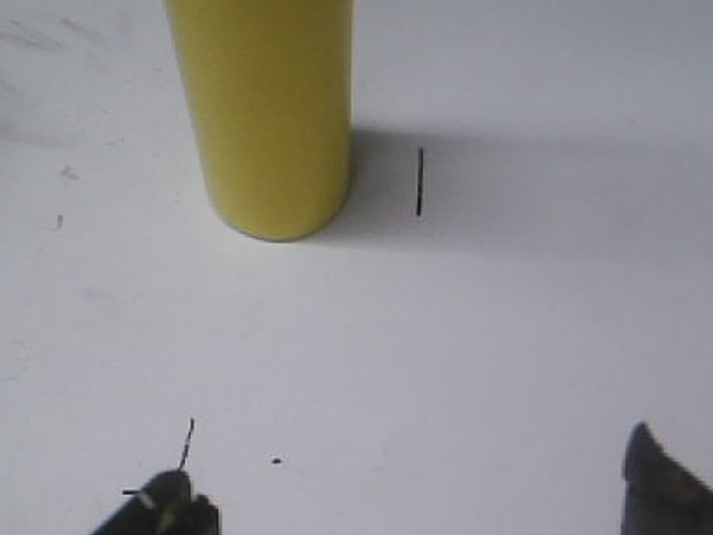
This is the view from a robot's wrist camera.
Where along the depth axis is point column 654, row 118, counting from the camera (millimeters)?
It's about 415 millimetres away.
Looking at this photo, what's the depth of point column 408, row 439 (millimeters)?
About 329 millimetres.
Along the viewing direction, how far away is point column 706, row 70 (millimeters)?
431 millimetres.
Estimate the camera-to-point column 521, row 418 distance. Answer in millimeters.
It's 334 millimetres away.
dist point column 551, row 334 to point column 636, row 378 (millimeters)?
Close to 38 millimetres.
